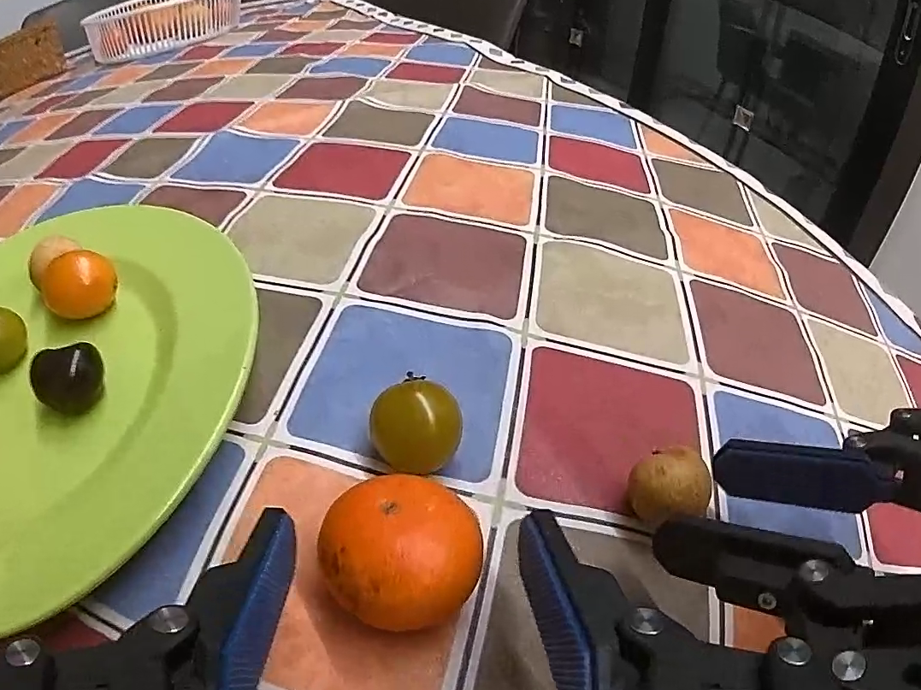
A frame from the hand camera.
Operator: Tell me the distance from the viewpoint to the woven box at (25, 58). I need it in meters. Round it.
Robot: 0.53m
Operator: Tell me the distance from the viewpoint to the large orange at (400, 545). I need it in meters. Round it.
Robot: 0.11m
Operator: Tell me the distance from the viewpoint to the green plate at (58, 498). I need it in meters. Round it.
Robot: 0.14m
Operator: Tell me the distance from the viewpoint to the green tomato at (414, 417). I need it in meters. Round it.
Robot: 0.15m
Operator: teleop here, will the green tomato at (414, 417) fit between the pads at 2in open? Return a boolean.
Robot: True
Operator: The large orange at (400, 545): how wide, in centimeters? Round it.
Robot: 4cm
